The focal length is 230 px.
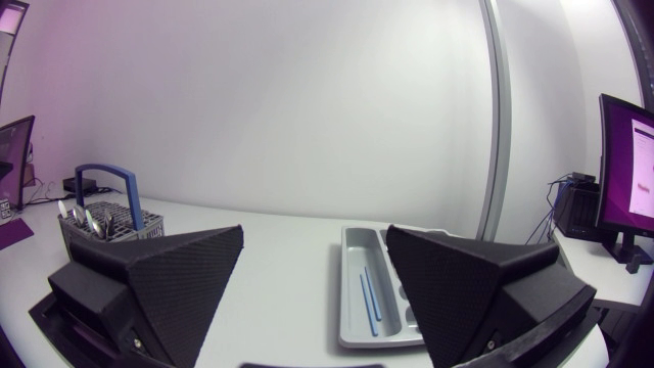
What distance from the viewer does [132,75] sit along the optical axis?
0.74m

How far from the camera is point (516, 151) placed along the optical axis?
2.168 ft

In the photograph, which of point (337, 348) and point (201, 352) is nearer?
point (201, 352)

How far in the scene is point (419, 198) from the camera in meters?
0.81

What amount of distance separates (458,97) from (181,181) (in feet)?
3.73

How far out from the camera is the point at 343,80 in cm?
75.5

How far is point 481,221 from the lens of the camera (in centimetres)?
60.9

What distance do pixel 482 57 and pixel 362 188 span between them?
79.0 cm

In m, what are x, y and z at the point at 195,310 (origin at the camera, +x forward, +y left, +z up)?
(0.065, 0.044, -0.050)

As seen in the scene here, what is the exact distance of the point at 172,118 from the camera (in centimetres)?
77.2

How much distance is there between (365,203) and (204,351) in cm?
69.7

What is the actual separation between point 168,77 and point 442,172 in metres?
1.16

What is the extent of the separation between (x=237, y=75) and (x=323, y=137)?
0.39m

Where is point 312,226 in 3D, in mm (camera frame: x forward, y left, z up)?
(718, 17, -170)

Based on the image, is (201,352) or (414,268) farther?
(201,352)

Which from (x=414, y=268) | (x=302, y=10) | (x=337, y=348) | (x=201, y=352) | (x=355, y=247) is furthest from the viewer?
(x=302, y=10)

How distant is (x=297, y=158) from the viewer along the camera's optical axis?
0.79 m

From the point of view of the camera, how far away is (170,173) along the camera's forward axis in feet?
2.64

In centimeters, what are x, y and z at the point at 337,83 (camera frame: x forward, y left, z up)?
(75.7, -6.9, 30.6)

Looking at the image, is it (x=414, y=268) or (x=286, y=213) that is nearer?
(x=414, y=268)

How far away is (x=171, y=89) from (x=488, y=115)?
51.57 inches

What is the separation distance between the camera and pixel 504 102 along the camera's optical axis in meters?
0.51

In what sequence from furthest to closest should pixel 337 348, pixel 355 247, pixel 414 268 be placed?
pixel 355 247, pixel 337 348, pixel 414 268
